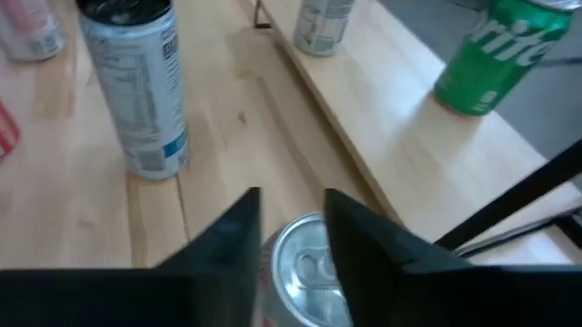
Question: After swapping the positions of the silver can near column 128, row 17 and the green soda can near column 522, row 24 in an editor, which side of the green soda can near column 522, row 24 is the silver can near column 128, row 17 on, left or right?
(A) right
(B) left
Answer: A

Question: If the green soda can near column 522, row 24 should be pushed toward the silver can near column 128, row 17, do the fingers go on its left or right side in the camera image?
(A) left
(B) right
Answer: B

